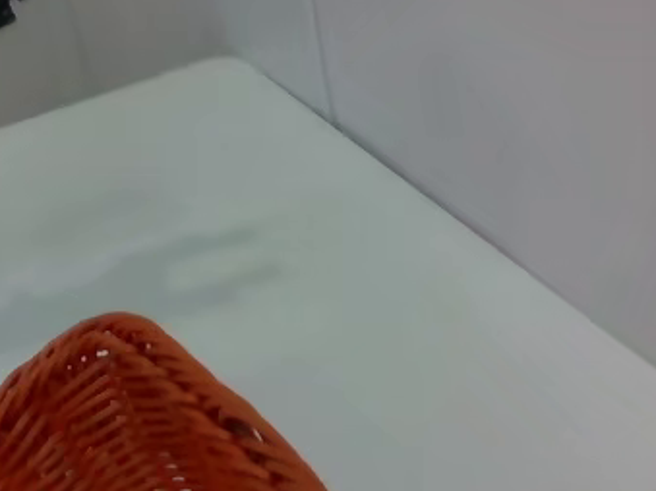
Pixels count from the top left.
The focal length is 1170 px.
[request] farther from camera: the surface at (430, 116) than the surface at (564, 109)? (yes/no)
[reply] Yes.
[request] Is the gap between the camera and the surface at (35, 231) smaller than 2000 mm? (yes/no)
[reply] Yes.
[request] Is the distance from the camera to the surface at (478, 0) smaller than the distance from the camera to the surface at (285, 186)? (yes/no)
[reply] Yes.
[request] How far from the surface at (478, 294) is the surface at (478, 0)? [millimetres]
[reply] 150
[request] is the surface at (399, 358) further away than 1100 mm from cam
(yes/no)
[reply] No.
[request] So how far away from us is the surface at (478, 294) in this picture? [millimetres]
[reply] 622
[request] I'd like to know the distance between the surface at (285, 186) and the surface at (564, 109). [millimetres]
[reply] 262
